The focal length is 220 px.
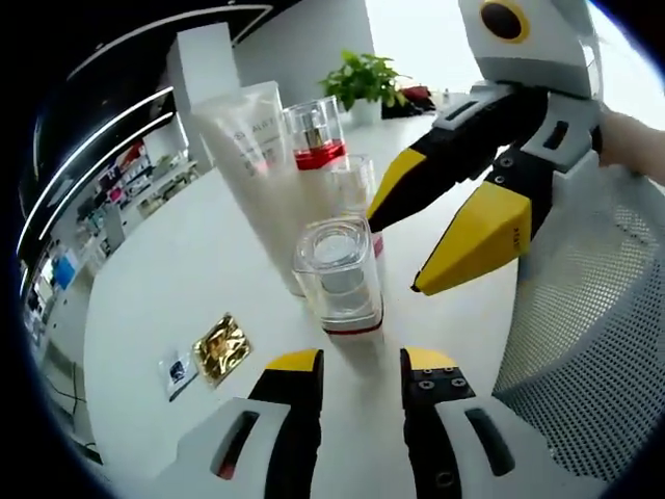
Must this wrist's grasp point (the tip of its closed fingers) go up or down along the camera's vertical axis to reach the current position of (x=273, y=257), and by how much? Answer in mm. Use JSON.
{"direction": "up", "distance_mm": 50}

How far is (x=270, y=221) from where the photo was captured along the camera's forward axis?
0.124 m

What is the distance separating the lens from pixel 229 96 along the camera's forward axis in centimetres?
7.8

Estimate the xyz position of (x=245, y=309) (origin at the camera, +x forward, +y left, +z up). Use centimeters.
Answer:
(21.1, 11.7, -5.7)

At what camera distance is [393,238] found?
25.5 centimetres

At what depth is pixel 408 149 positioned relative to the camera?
10.3cm

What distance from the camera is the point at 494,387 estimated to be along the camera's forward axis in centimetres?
11.8

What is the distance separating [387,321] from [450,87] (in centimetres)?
227.0

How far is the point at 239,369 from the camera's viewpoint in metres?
0.161

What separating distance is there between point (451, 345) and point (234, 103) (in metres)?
0.217

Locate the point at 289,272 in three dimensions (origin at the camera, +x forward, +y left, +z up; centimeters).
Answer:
(15.3, 4.7, -1.2)

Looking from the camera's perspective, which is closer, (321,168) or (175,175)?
(321,168)

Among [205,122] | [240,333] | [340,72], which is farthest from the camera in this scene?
[340,72]

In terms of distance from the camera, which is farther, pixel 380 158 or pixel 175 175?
pixel 175 175

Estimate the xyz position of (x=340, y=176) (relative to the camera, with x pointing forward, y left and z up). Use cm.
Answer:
(12.9, 0.9, 4.9)

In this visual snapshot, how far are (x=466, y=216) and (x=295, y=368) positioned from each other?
0.091 metres

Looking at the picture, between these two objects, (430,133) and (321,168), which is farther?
(321,168)

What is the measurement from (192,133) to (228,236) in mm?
2540

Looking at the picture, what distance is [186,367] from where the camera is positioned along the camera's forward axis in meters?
0.161

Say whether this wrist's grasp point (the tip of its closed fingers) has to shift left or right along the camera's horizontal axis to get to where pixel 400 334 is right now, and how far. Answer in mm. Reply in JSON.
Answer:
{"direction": "right", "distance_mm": 40}

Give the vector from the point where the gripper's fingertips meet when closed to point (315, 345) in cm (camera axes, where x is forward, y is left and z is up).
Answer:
(4.9, 3.0, -2.5)

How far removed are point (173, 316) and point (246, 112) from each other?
0.909 feet

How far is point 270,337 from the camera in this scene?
183mm

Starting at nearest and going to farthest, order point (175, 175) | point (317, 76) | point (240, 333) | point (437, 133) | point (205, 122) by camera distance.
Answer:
1. point (205, 122)
2. point (437, 133)
3. point (240, 333)
4. point (175, 175)
5. point (317, 76)

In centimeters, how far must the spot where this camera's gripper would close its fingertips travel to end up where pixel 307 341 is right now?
6.9

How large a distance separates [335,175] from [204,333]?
216mm

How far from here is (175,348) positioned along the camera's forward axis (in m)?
0.178
